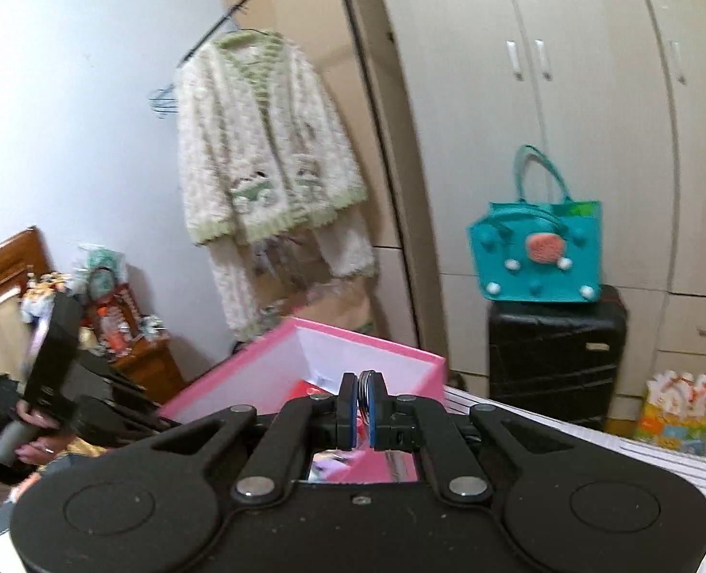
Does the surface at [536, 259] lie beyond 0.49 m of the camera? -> Yes
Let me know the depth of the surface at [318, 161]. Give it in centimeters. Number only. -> 110.3
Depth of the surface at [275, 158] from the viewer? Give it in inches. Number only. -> 40.1
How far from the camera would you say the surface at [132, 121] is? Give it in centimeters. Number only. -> 115.2
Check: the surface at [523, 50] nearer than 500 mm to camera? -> No
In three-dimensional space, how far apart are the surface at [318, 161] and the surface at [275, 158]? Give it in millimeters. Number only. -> 149
